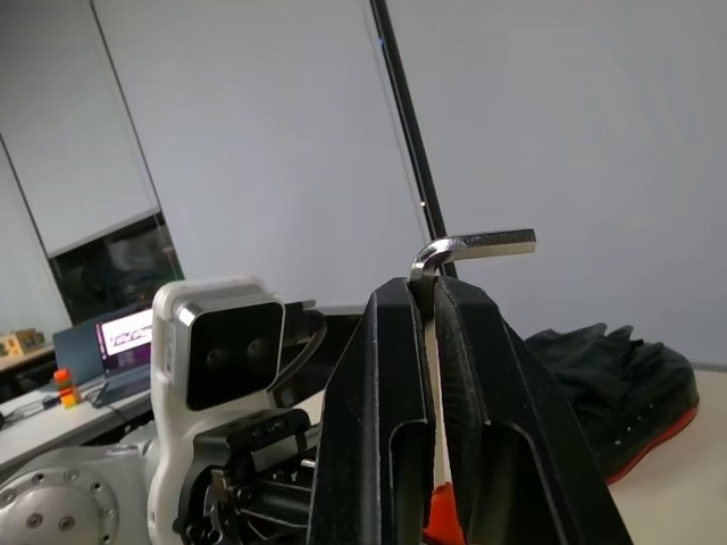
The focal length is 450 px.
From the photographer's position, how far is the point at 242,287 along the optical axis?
6.85 inches

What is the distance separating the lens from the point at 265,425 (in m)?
0.161

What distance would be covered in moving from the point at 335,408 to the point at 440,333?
0.031 meters

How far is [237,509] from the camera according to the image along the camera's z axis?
14.6 cm

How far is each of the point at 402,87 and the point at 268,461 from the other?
96.2 cm

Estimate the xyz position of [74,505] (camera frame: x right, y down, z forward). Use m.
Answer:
(-0.120, 0.099, 0.187)

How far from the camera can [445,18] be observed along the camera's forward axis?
86.8 cm

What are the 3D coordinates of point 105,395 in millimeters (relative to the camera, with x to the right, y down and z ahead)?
(-695, 342, 1220)

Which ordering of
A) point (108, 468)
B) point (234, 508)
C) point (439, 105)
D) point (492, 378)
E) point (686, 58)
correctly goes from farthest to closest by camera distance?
point (439, 105), point (686, 58), point (108, 468), point (234, 508), point (492, 378)

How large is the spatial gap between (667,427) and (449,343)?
48.1cm

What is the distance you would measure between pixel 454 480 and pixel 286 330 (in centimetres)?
13.0

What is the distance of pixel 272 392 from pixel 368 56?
39.45 inches

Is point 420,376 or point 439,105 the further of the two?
point 439,105

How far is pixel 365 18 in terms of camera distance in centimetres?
100.6

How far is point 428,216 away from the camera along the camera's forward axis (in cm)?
102.0

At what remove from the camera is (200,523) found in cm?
15.3

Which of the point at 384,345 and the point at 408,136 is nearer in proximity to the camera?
the point at 384,345

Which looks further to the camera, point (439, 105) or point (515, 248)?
point (439, 105)

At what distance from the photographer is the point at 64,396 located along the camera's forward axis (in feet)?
4.125

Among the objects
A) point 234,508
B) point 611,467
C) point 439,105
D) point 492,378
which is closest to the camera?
point 492,378

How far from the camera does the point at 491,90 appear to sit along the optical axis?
2.771 ft

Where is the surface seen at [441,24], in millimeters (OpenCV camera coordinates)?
(164, -487, 878)

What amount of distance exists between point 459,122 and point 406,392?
92.3 cm
